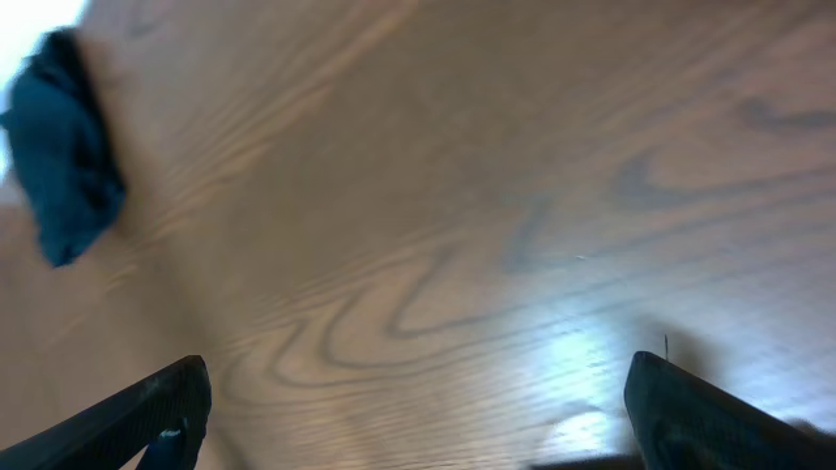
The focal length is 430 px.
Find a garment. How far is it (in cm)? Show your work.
Pixel: (54, 123)
Edges: (30, 58), (91, 243)
Size in pixels = √((91 - 30)² + (243 - 58)²) = 195 px
Real size ≈ 27.1 cm
Depth = focal length · real size / size in pixels = 430 · 27.1 / 195 = 59.8 cm
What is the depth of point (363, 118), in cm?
37.7
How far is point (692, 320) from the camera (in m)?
0.272
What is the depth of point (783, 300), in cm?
24.7
